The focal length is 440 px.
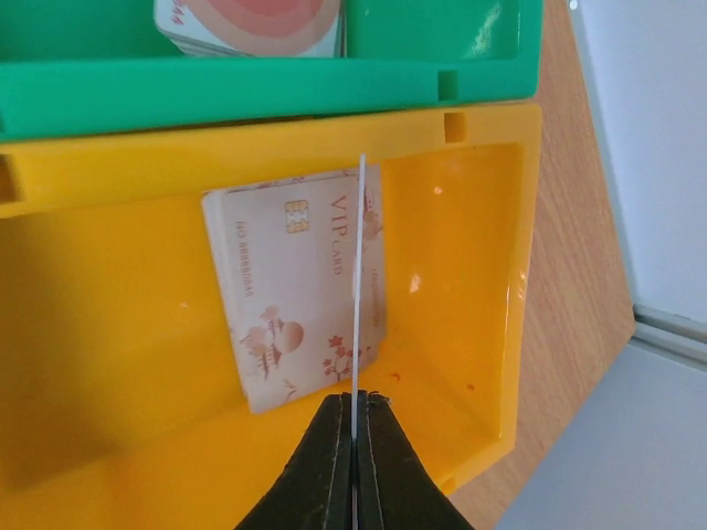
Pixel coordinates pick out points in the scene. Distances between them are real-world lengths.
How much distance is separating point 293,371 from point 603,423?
323 mm

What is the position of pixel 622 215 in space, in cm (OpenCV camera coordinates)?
(21.9, -3.7, 34.6)

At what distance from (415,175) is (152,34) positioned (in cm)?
9.6

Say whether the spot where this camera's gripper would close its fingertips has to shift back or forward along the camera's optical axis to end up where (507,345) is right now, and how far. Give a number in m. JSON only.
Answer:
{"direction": "forward", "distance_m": 0.049}

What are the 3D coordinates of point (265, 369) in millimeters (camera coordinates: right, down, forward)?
(-32, 41, 165)

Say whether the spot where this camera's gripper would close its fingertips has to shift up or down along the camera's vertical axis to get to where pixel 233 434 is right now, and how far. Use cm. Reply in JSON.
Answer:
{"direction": "down", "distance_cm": 2.9}

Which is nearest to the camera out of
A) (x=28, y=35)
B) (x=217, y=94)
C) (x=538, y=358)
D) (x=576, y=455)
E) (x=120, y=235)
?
(x=217, y=94)

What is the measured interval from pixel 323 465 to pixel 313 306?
108 millimetres

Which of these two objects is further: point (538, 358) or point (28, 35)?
point (538, 358)

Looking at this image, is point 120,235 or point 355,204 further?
point 355,204

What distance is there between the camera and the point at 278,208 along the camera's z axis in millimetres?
153

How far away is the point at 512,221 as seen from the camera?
0.428ft

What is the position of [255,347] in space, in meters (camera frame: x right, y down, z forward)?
(-0.035, 0.032, 0.161)

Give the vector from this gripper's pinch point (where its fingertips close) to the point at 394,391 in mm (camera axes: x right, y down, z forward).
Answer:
(17, 18, 77)

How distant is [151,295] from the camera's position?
14.8cm

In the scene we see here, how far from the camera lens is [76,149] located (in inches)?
2.51

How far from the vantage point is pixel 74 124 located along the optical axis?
63mm

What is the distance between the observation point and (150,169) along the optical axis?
0.071m

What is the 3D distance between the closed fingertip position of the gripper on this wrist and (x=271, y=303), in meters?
0.074

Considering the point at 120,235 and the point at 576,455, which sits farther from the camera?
the point at 576,455

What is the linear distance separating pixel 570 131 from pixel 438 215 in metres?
0.160

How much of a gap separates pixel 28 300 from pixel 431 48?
0.470 ft

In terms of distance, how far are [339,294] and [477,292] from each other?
5.4 centimetres

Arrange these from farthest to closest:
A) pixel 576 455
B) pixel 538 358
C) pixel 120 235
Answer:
pixel 576 455
pixel 538 358
pixel 120 235

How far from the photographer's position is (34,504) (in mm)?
135

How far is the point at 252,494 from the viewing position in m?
0.134

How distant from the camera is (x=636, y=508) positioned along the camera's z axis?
316mm
